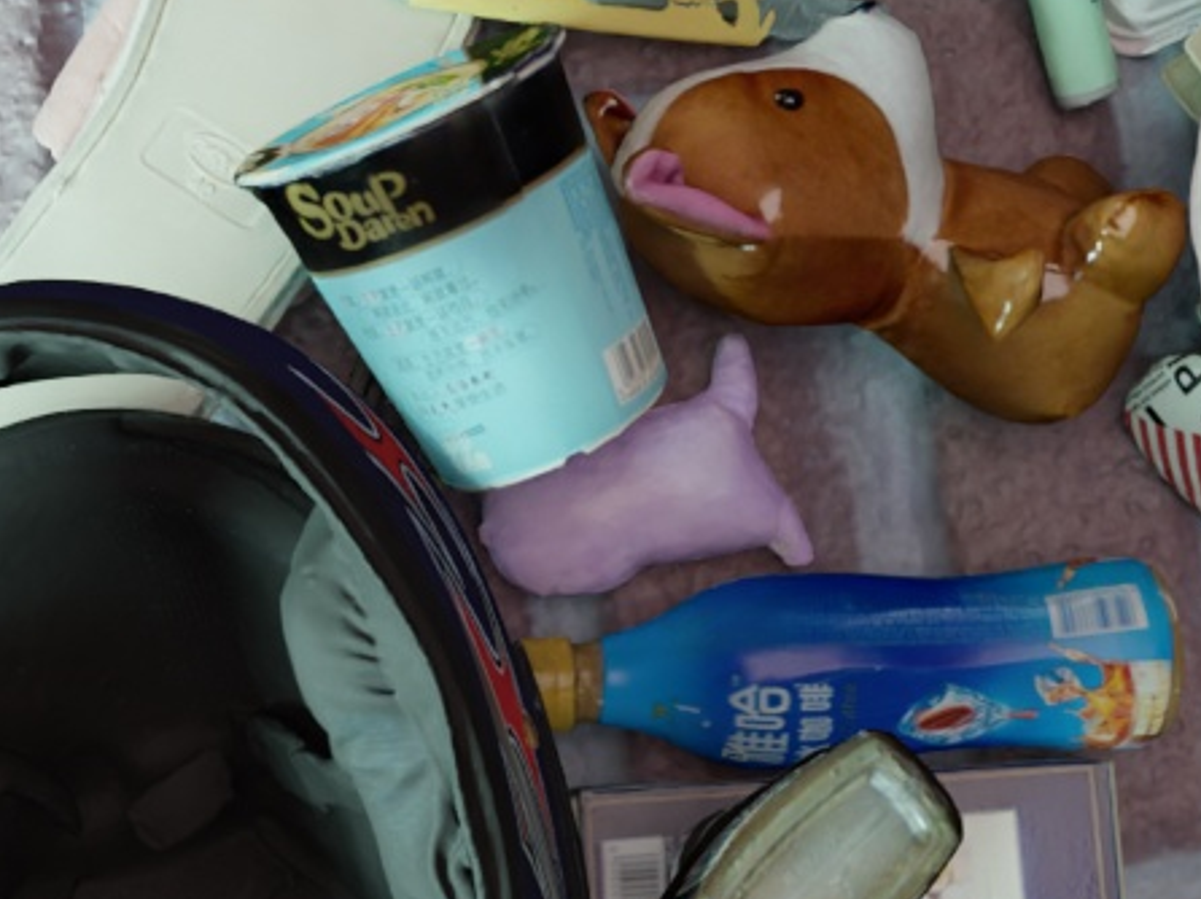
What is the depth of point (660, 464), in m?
0.814
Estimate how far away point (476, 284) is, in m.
0.715
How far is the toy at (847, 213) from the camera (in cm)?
82.9
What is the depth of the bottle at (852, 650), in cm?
82.1
